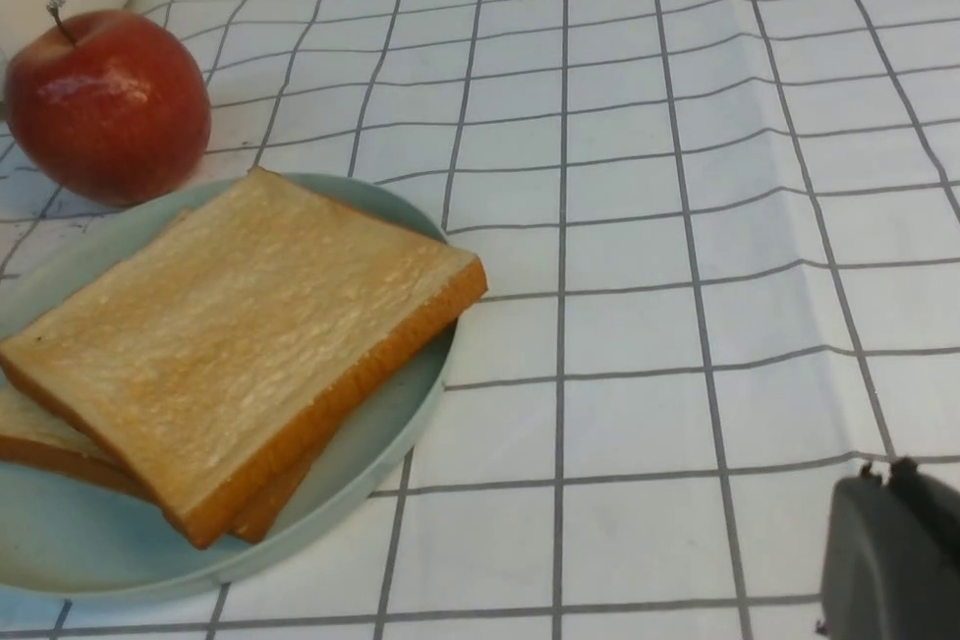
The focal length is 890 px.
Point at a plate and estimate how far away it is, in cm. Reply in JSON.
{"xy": [39, 533], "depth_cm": 27.3}
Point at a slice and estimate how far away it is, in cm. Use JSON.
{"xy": [209, 358], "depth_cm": 26.7}
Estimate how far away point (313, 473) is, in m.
0.271
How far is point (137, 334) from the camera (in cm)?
27.9
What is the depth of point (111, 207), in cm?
40.1
